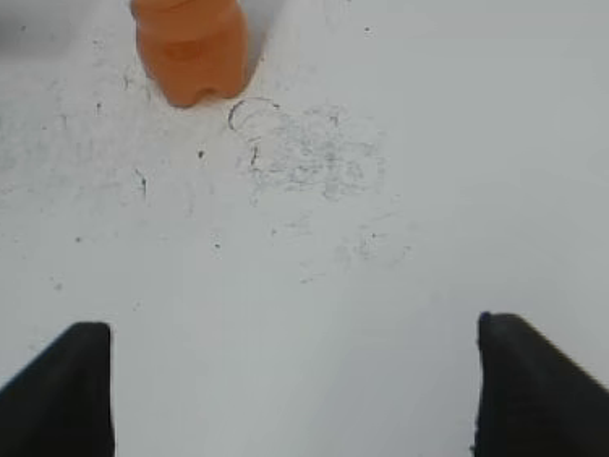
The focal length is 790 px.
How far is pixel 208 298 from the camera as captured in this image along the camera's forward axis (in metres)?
0.371

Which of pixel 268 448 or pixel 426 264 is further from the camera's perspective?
pixel 426 264

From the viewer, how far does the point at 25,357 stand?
0.356m

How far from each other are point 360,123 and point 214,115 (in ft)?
0.262

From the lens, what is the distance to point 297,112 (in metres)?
0.434

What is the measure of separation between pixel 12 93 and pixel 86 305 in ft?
0.489

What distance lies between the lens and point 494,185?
403 mm

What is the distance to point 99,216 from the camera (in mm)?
397

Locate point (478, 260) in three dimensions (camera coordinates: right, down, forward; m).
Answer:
(0.083, 0.015, 0.379)

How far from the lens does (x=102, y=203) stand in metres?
0.402

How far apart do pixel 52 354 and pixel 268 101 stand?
0.346m

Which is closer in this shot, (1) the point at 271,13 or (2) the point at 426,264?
(2) the point at 426,264

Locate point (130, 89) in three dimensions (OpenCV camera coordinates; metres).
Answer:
(-0.098, -0.078, 0.446)

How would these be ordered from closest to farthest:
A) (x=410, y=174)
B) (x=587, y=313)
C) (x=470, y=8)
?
(x=587, y=313)
(x=410, y=174)
(x=470, y=8)

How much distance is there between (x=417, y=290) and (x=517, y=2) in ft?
0.692

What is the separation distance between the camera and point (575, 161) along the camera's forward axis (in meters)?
0.410

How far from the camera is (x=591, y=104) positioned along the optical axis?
0.432 meters

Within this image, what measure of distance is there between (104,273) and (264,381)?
0.096 meters

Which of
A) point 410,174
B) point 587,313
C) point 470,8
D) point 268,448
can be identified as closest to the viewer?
point 268,448

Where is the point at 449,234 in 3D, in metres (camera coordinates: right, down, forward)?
(0.071, 0.003, 0.388)

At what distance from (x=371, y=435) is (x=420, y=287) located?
0.245 ft

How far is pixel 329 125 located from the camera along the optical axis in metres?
0.429

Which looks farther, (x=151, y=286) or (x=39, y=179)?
(x=39, y=179)
